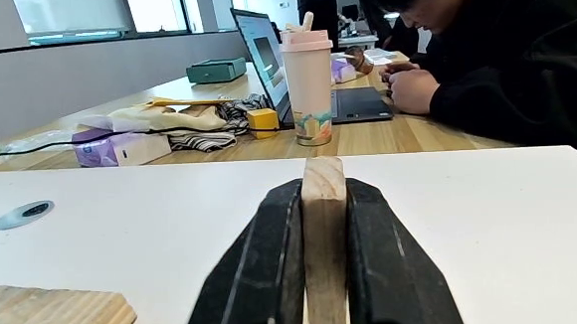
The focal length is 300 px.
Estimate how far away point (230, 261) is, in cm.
6.4
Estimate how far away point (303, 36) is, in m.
0.45
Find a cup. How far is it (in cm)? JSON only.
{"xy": [305, 51], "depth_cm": 45.4}
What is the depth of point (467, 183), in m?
0.32
